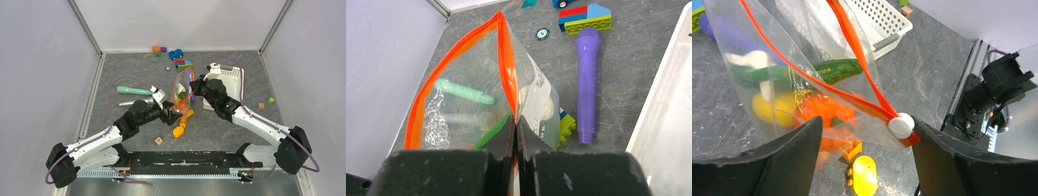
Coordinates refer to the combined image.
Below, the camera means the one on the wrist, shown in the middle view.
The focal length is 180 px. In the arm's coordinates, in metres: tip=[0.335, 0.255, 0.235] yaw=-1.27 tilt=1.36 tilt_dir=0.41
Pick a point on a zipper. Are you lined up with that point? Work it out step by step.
Zipper: at (507, 69)
Spot straight below the gripper: (571, 153)
Offset right in the picture ~ 0.014 m, after correcting for the viewing angle (in raw pixels, the point is left of the landing spot)
Offset up in the picture ~ 0.021 m
Picture right, in the arm's axes = (cos(yaw), sin(yaw)) = (cos(-1.27), sin(-1.27)) = (0.296, -0.955)
Picture up, in the arm's axes = (-sin(yaw), cos(yaw)) = (0.955, 0.296)
Move = offset right * picture right + offset up * picture up = 0.014 * (0.296, -0.955) + 0.021 * (0.955, 0.296) = (0.024, -0.007) m
Goal = tip + move = (0.335, 0.255) + (0.024, -0.007) = (0.359, 0.248) m
Distance to move = sqrt(0.024**2 + (-0.007)**2) = 0.025 m
Lined up (within 0.02 m)? 0.025 >= 0.02, so no
